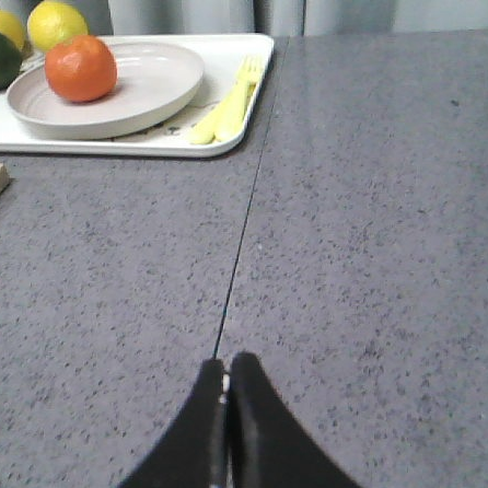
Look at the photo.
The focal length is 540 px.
For a two-finger grasp, how wide is the orange located at (80, 65)?
Answer: Side to side, the width of the orange located at (80, 65) is about 7.0 cm.
Tell me the distance between the camera and the orange located at (80, 65).
Answer: The orange located at (80, 65) lies at roughly 52.5 cm from the camera.
Measure how far the orange located at (80, 65) and the plate located at (160, 76) are from each other.
Answer: distance from the orange located at (80, 65) to the plate located at (160, 76) is roughly 10.6 cm
